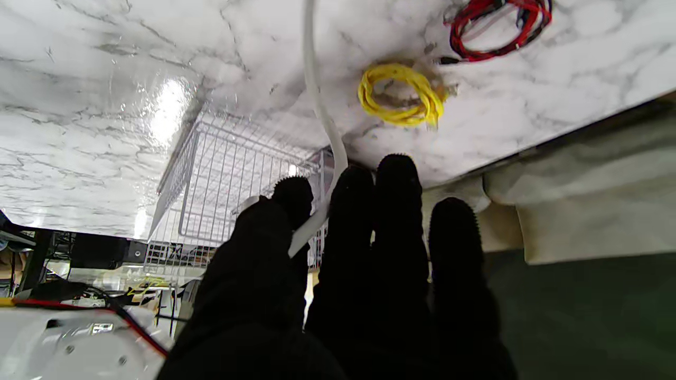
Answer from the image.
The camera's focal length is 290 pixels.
The camera depth at the spot at (242, 44) is 0.264 m.
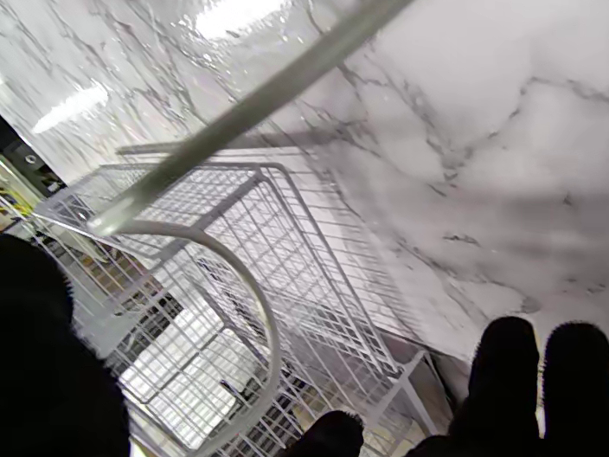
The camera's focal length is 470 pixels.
The camera depth at the spot at (169, 143) is 0.392 m.
